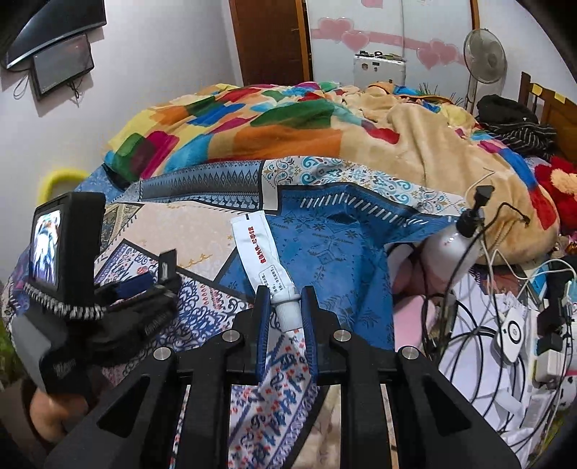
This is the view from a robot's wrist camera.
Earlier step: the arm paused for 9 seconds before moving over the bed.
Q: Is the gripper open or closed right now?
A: The gripper's two black fingers are slightly apart, so it is partly open.
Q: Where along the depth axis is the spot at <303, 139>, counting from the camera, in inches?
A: Maybe 12.7 inches.
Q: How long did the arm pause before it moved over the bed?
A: It paused for 9 seconds.
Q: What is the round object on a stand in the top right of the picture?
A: An electric fan
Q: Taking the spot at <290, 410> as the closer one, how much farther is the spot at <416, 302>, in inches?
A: 4.0 inches farther.
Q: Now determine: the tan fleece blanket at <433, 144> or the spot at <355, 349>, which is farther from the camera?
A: The more distant is the tan fleece blanket at <433, 144>.
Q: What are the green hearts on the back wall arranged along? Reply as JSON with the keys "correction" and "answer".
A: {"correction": "The hearts are pink, not green.", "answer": "a pink horizontal stripe"}
